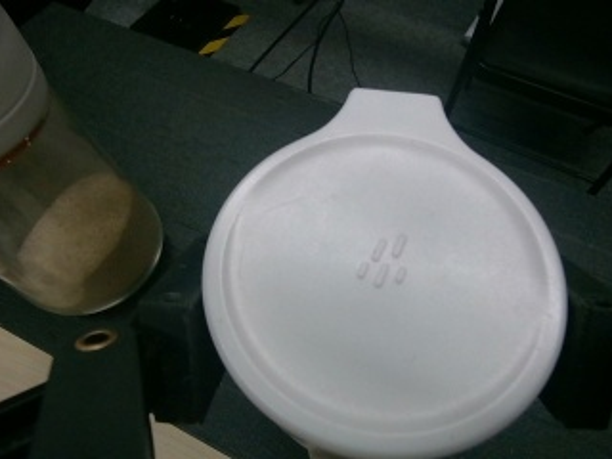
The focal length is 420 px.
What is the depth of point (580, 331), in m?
0.078
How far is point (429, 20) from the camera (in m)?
2.049
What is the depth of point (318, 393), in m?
0.070
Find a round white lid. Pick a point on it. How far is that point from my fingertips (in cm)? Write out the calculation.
Where the fingertips would meet: at (361, 253), depth ≈ 11.2 cm
Round white lid: at (383, 284), depth ≈ 7.8 cm
Forward = object depth − fingertip depth = 7.8 − 11.2 = -3.4 cm
Right of the fingertips ≈ 0.2 cm
Down from the fingertips ≈ 0.4 cm
Distance = √(forward² + right² + down²) = √((-3.4)² + 0.2² + 0.4²) = 3.4 cm
